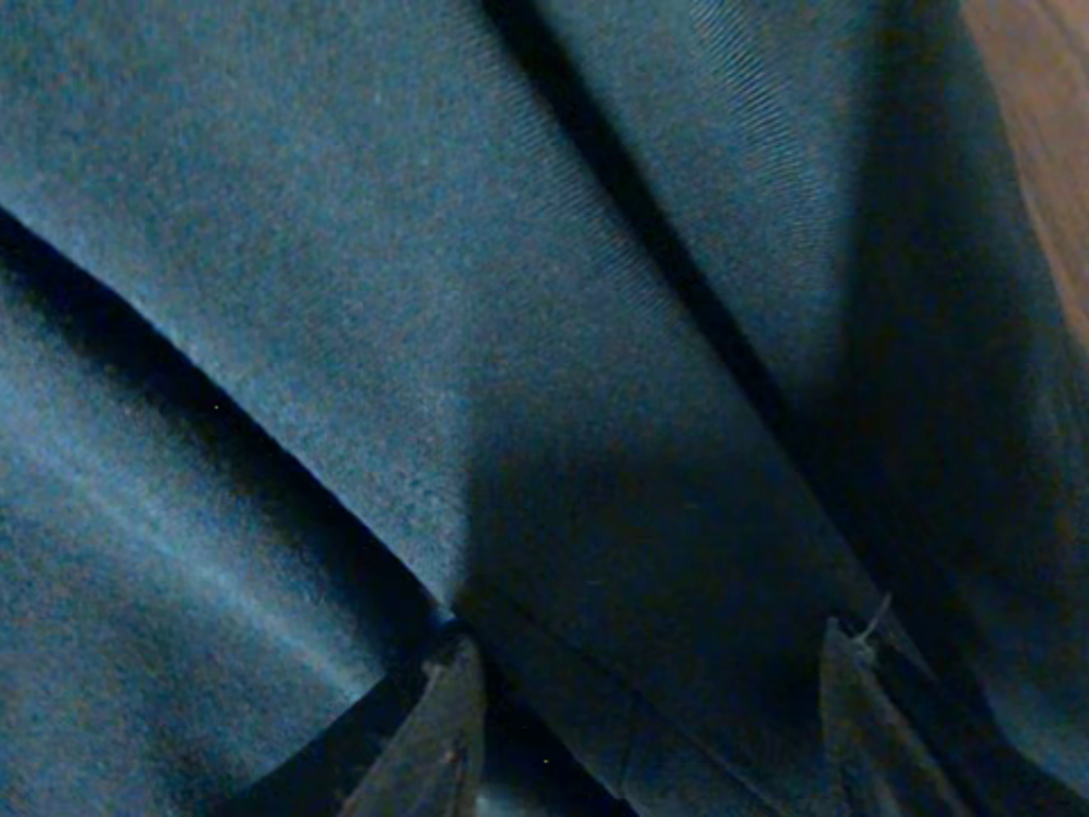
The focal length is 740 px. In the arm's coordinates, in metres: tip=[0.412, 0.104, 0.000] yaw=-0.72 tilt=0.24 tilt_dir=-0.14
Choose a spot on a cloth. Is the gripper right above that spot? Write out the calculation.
Cloth: pixel (495, 314)
Where the gripper would land: (641, 662)
Error right in the picture ~ -0.017 m
Error up in the picture ~ 0.046 m
Picture right, in the arm's axes = (cos(yaw), sin(yaw)) = (cos(-0.72), sin(-0.72)) = (0.752, -0.659)
Picture up, in the arm's axes = (-sin(yaw), cos(yaw)) = (0.659, 0.752)
Move = error right * picture right + error up * picture up = -0.017 * (0.752, -0.659) + 0.046 * (0.659, 0.752) = (0.018, 0.046) m
Goal = tip + move = (0.412, 0.104) + (0.018, 0.046) = (0.430, 0.150) m
Length of the move = sqrt(0.018**2 + 0.046**2) = 0.049 m
Lined up (within 0.02 m)? 0.049 >= 0.02, so no
